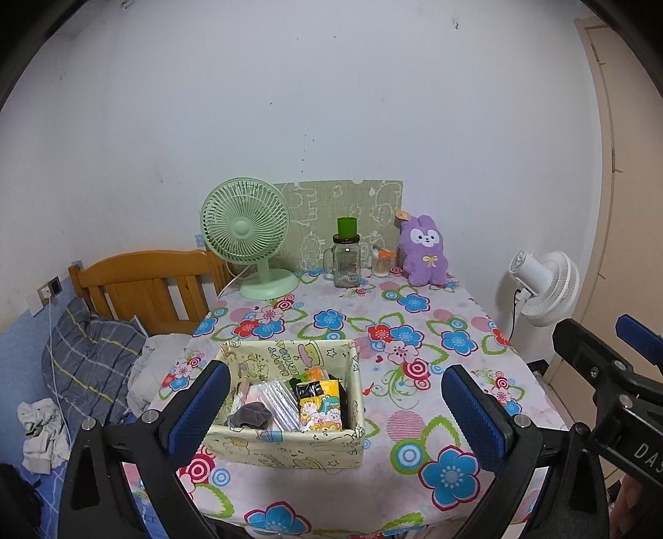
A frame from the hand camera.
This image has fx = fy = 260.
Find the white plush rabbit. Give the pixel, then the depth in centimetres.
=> no white plush rabbit in this image
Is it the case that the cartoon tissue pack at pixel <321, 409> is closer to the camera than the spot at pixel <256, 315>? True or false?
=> true
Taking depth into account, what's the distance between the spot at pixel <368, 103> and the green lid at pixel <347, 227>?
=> 39.4 centimeters
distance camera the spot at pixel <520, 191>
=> 70.6 centimeters
